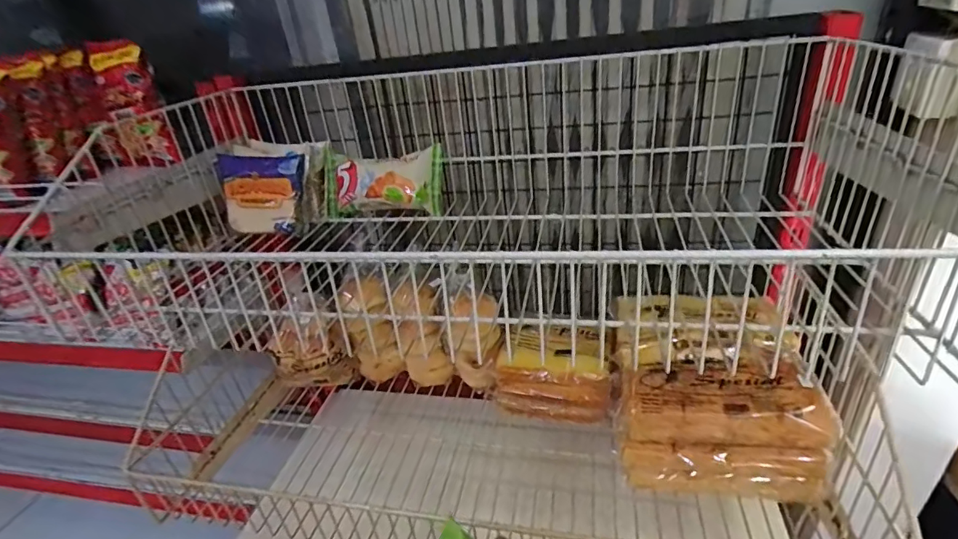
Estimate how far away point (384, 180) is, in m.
0.73
